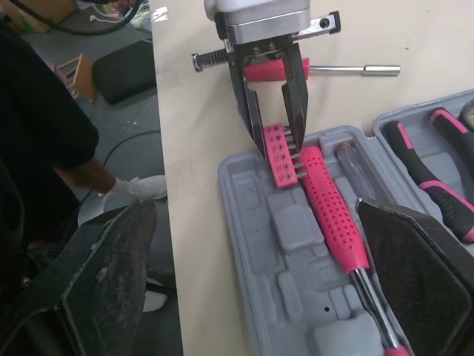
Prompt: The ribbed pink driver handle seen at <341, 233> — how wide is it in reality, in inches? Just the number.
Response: 0.8

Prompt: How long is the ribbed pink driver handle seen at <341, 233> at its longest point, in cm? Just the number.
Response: 9.7

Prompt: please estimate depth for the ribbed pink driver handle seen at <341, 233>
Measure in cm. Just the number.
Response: 19.1

